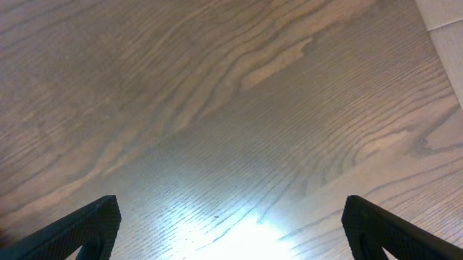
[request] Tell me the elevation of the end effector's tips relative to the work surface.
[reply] The tool tip's height over the work surface is 23cm.
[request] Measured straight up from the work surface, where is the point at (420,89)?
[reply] The point at (420,89) is 0cm above the work surface.
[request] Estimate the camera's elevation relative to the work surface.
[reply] The lens's height over the work surface is 33cm.
